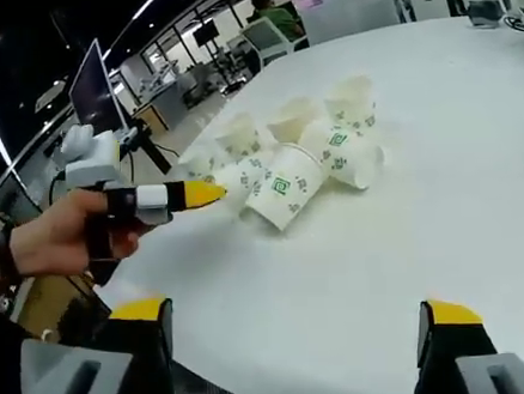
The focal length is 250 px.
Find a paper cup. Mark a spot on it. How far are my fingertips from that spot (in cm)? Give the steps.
Where the fingertips would meet: at (314, 284), depth: about 12.8 cm
Paper cup: at (293, 179), depth: about 26.0 cm
Ahead = object depth - fingertip depth = 26.0 - 12.8 = 13.2 cm
Right of the fingertips: about -1.2 cm
Down from the fingertips: about -5.8 cm
Distance = sqrt(ahead^2 + right^2 + down^2) = sqrt(13.2^2 + (-1.2)^2 + (-5.8)^2) = 14.5 cm
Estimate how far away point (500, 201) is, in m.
0.184
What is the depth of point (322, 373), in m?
0.153
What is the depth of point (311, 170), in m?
0.263
